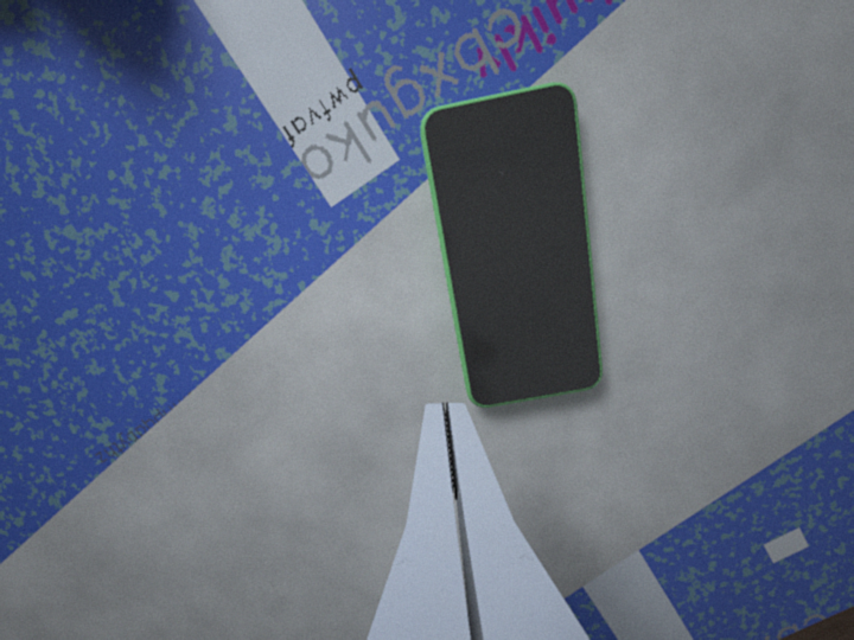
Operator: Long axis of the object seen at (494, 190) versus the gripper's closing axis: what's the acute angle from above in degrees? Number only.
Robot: 80
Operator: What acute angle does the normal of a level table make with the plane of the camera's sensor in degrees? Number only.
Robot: 79
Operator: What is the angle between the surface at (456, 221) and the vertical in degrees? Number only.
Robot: 90
